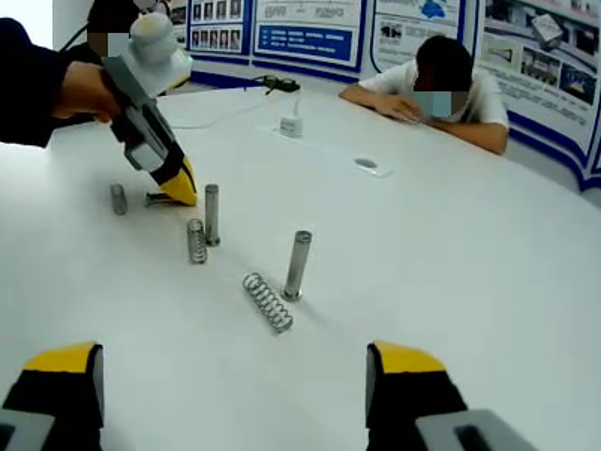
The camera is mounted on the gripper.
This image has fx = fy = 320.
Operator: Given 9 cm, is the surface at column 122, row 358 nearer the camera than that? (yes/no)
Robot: No
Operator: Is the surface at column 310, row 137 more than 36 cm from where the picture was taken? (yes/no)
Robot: Yes
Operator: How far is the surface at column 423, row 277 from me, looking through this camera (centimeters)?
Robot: 28.8
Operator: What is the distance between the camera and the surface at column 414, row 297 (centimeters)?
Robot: 26.4
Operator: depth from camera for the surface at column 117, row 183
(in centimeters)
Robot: 35.2
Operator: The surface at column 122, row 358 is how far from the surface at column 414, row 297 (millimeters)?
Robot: 234
